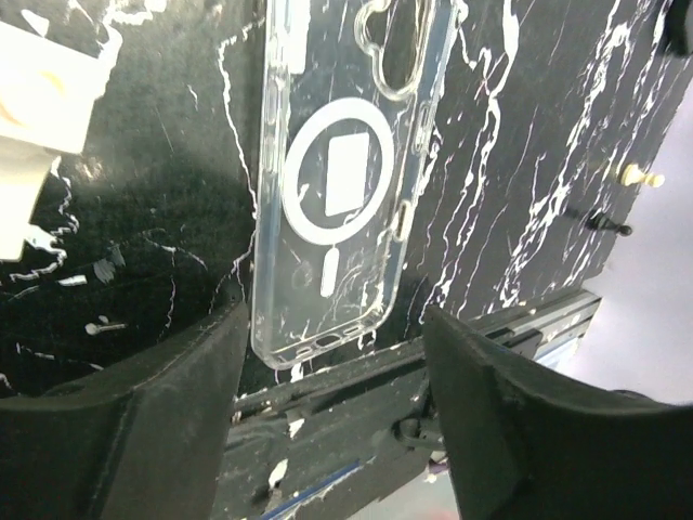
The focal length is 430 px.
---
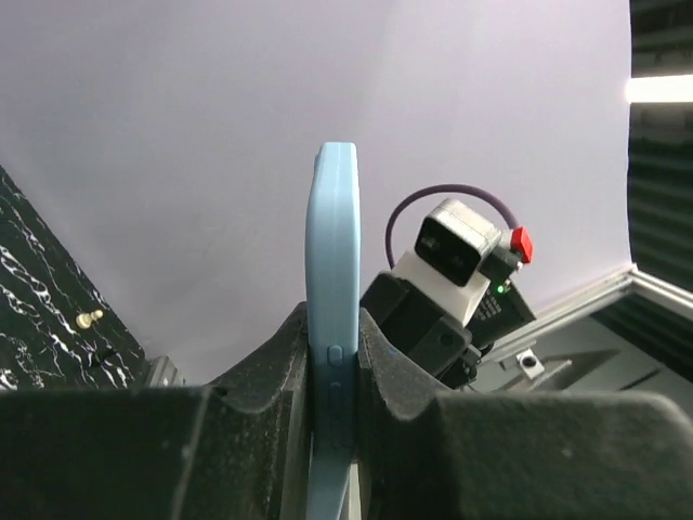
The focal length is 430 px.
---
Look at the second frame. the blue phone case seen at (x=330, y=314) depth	9.7 centimeters
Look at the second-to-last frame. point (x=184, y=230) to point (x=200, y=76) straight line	4.5 centimeters
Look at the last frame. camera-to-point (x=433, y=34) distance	62.7 centimeters
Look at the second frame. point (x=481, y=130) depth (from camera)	69.8 centimeters
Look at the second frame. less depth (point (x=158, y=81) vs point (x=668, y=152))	Point (x=158, y=81)
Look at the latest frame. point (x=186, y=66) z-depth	61.1 centimeters
